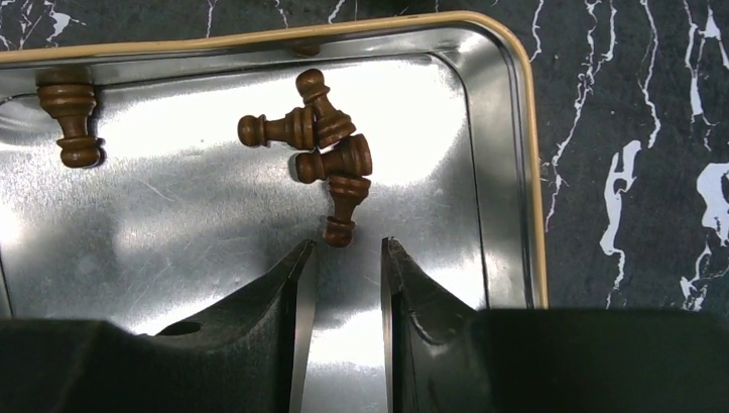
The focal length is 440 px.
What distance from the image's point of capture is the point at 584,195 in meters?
0.191

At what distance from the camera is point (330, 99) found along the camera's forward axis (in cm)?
16.8

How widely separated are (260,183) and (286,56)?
4.8 cm

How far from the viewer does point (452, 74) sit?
0.172 metres

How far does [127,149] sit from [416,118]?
110mm

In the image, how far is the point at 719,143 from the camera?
7.78 inches

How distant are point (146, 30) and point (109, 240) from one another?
7.9 centimetres

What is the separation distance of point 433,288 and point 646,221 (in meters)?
0.150

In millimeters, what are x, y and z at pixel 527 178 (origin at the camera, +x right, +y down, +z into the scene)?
(49, -9, 131)

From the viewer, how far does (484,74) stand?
152mm

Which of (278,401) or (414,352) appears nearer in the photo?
(414,352)

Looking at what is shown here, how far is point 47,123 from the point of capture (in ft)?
0.511

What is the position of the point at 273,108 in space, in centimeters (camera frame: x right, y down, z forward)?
(-3.4, -3.7, 16.6)

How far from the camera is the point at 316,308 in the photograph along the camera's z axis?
0.178 meters

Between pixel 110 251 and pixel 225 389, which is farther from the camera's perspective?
pixel 110 251

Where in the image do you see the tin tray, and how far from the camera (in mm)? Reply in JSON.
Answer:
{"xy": [529, 152], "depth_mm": 128}

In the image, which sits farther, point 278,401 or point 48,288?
point 48,288

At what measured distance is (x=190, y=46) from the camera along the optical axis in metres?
0.112
